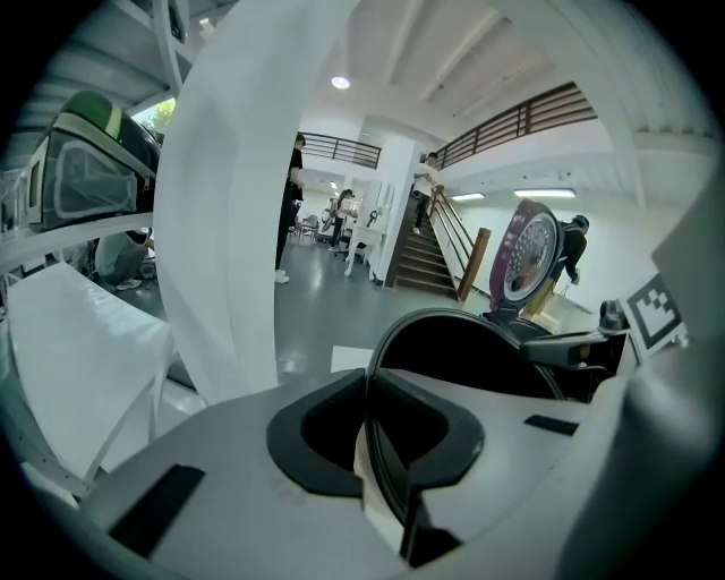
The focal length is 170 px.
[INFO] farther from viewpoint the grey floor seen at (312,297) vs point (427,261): Point (427,261)
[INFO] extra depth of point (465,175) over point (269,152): 260.6cm
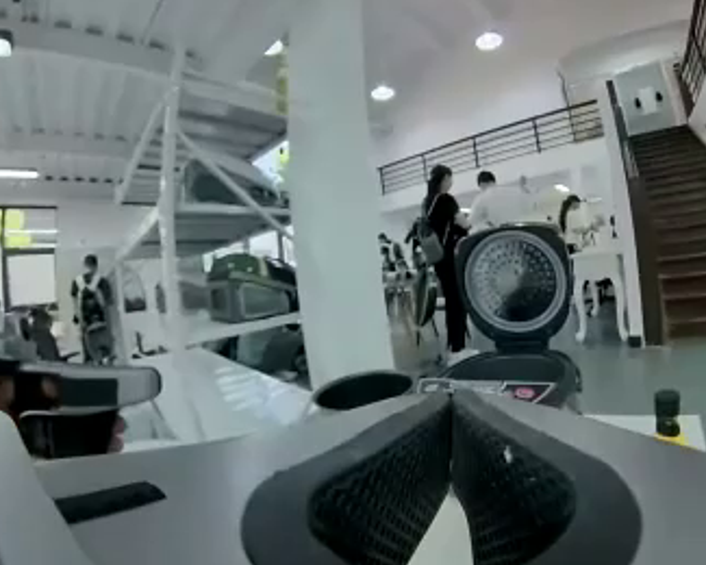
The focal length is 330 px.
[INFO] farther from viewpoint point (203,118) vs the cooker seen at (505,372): Point (203,118)
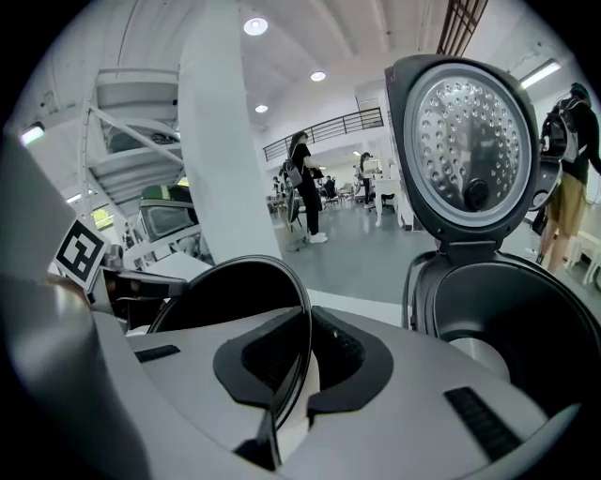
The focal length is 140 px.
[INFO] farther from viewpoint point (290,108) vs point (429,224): Point (290,108)
